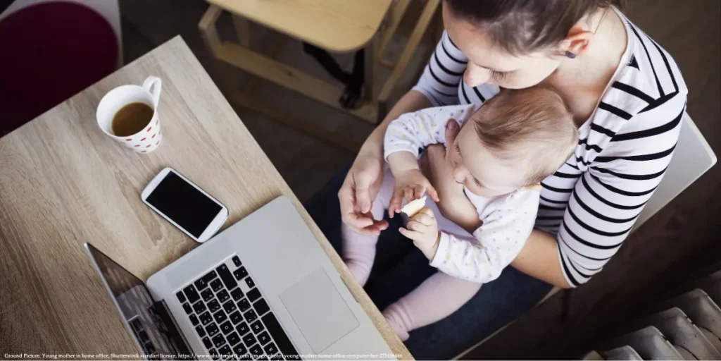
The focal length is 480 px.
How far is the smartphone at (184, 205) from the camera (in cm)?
80.4
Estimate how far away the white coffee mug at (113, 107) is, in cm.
81.5
